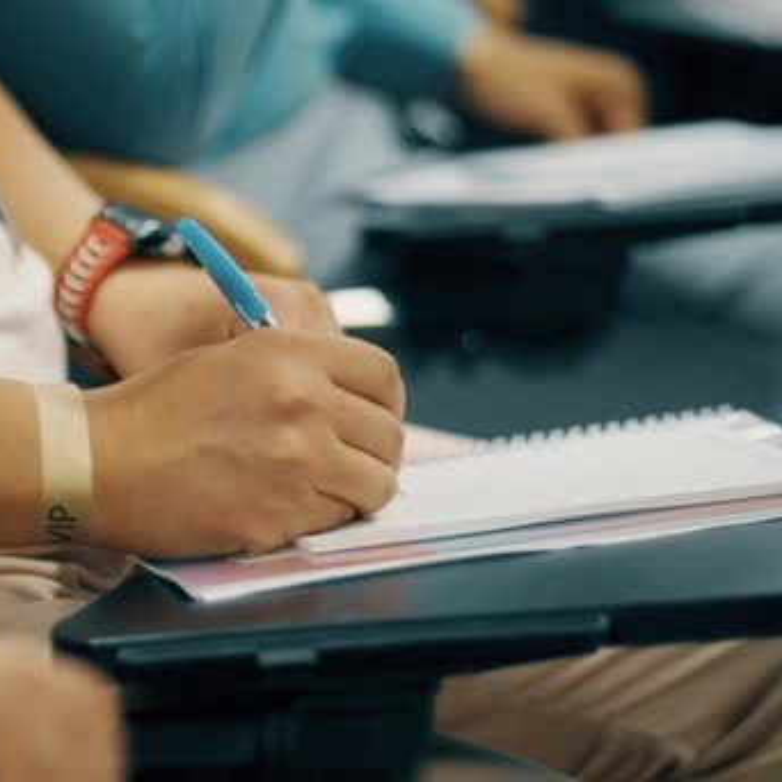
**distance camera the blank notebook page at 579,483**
1.072 m

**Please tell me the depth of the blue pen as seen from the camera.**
1.159 m

